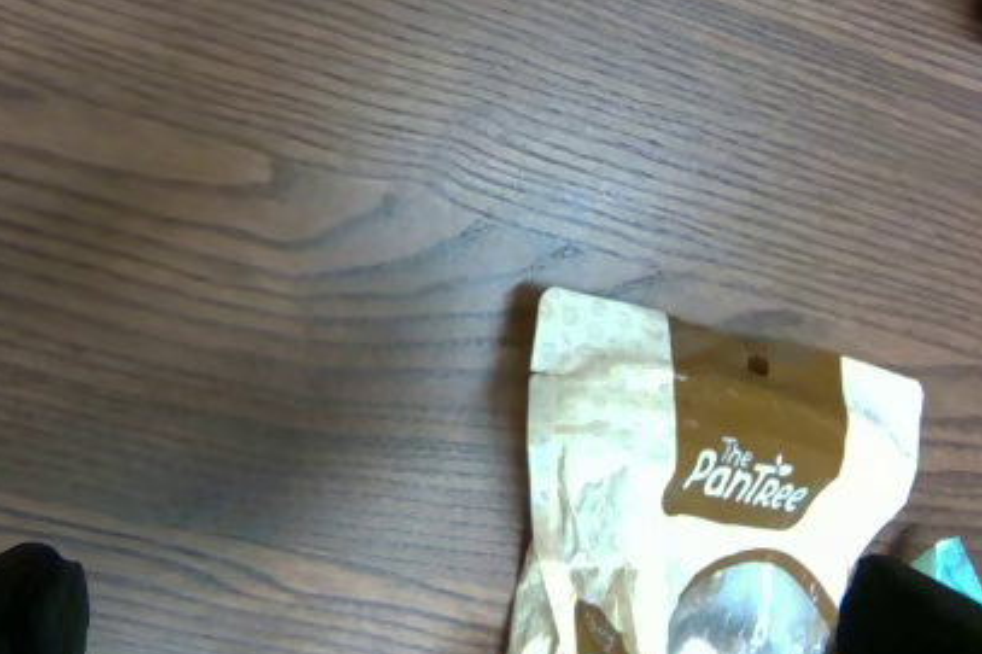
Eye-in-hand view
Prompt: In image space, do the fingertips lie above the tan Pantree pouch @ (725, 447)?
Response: No.

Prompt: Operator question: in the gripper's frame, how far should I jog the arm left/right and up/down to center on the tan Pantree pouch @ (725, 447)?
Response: 3.2 inches to the right, 2.6 inches down.

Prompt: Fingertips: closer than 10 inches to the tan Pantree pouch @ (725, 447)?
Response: Yes.

